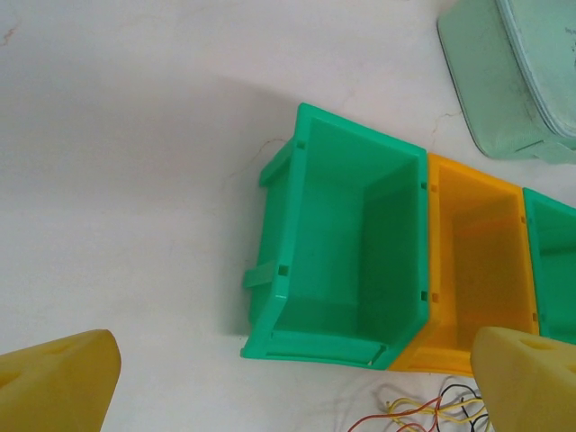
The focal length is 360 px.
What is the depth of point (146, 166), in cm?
27.6
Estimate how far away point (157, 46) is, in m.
0.30
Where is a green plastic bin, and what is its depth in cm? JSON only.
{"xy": [337, 281], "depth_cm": 31.8}
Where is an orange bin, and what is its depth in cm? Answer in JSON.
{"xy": [481, 265], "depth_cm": 34.8}
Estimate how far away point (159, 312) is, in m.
0.25
